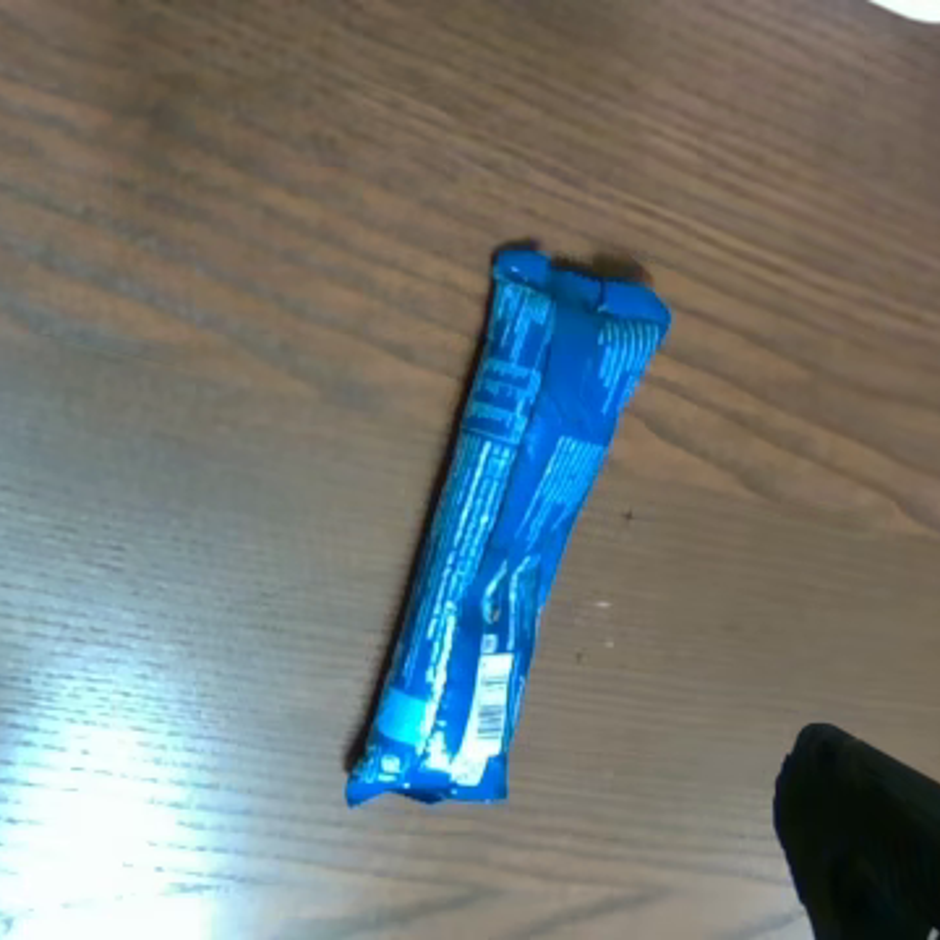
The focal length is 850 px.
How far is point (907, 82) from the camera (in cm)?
31.3
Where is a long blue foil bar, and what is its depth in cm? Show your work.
Pixel: (580, 325)
Edge pixels: (438, 800), (587, 275)
Apparent size = √((587 − 438)² + (800 − 275)²) = 546 px
Real size ≈ 18.9 cm
Distance = focal length × real size / apparent size = 850 × 18.9 / 546 = 29.4 cm
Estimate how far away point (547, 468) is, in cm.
27.8
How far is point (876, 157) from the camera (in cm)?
31.7
